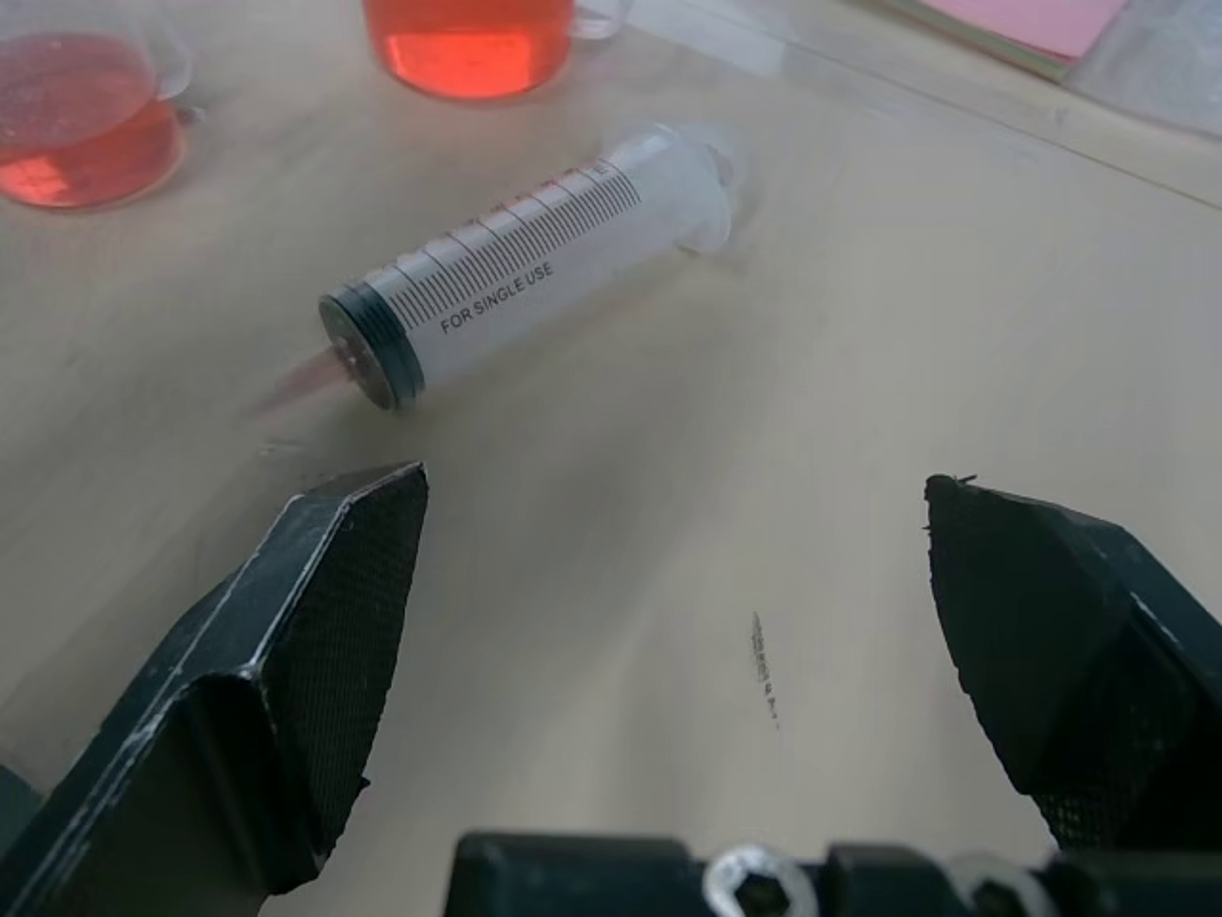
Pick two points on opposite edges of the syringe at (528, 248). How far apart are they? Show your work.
True size ≈ 3.5 cm
Edge pixels: (507, 206), (562, 313)
Size in the image = sqrt((562 - 507)^2 + (313 - 206)^2) = 120 px
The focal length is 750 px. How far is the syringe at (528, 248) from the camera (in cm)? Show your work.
Depth = focal length * true size / size in the image = 750 * 3.5 / 120 = 21.9 cm
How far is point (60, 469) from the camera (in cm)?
19.3
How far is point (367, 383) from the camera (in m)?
0.207
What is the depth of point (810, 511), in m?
0.197
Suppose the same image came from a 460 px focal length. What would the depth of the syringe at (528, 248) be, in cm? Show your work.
Depth = focal length * true size / size in the image = 460 * 3.5 / 120 = 13.4 cm
